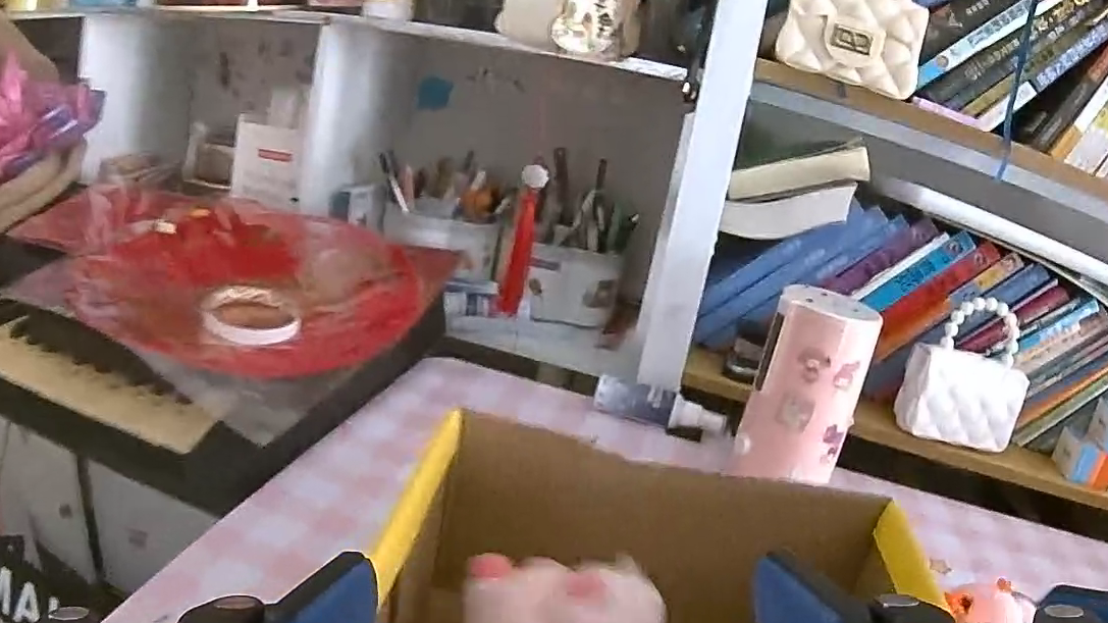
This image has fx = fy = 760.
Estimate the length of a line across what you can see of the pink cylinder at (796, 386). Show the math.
Physical size ≈ 7.9 cm
Opposite edges: (758, 375), (856, 405)
Size in pixels = √((856 - 758)² + (405 - 375)²) = 102 px
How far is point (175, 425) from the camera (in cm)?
48.8
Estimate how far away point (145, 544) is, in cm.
103.8
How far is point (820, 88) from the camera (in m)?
0.579
